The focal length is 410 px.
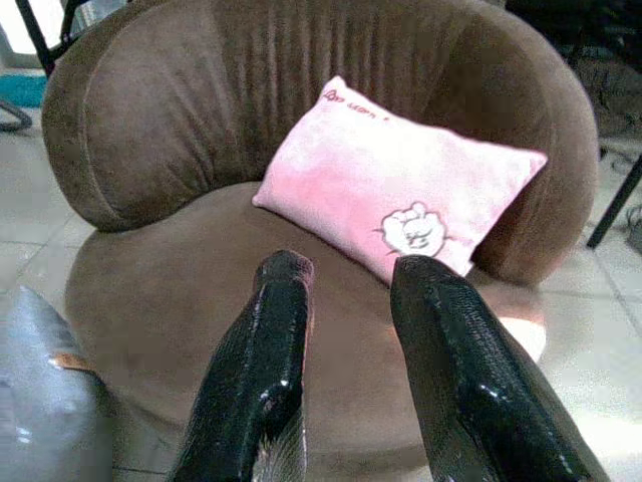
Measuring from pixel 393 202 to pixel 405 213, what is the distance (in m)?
0.022

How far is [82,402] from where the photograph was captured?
518 millimetres

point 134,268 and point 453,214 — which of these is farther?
point 134,268

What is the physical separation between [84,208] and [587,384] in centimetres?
103.5

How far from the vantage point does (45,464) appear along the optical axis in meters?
0.513

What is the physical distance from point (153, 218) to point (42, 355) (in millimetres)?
262

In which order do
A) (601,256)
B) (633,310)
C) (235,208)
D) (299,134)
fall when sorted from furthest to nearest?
1. (601,256)
2. (633,310)
3. (235,208)
4. (299,134)

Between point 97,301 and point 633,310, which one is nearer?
point 97,301

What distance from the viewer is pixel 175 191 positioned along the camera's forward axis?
72.4cm

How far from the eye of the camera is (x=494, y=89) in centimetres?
60.5

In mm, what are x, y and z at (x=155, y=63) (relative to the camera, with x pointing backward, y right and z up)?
(-650, -262, 278)

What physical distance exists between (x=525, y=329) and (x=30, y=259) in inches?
48.87

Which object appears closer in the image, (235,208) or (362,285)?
(362,285)

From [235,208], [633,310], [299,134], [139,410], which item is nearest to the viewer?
[139,410]

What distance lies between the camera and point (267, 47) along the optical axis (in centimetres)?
70.8

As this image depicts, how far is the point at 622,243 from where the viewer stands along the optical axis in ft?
3.875

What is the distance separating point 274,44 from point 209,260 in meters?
0.392

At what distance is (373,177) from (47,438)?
0.525 metres

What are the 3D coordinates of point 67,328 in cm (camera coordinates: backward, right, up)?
(-62.1, -38.4, -14.0)

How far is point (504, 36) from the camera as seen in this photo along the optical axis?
61.9 centimetres

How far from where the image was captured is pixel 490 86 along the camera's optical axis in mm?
611

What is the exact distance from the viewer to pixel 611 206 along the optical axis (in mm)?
1103

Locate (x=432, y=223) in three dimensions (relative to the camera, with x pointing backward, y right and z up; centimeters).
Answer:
(-51.4, 14.3, 1.7)
